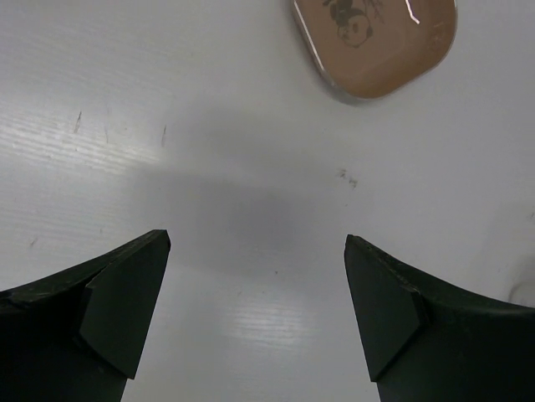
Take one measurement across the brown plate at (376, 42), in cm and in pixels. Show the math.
Actual size: about 13.0 cm
Edges: (308, 49), (449, 49)
Size in pixels = 449 - 308 = 141 px
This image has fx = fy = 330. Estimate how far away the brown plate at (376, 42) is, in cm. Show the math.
Distance = focal length * actual size / size in pixels = 330 * 13.0 / 141 = 30.4 cm
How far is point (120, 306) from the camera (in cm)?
10.4
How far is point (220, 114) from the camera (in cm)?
28.0
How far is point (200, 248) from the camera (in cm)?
29.3
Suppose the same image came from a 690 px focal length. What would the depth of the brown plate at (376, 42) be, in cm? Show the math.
Distance = focal length * actual size / size in pixels = 690 * 13.0 / 141 = 63.6 cm
